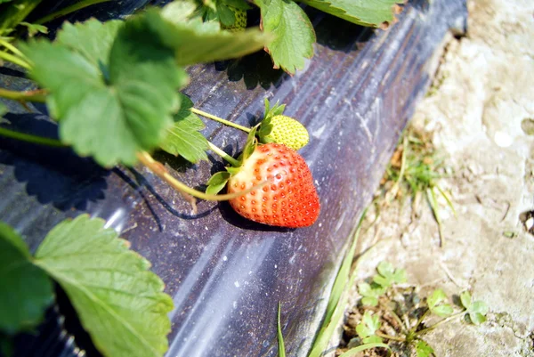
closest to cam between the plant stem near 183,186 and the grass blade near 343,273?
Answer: plant stem
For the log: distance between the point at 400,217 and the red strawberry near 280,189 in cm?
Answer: 13.6
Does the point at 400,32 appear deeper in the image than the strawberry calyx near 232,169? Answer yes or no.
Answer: Yes.
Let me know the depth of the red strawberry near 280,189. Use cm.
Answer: 28.3
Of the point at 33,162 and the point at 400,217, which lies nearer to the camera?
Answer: point at 33,162
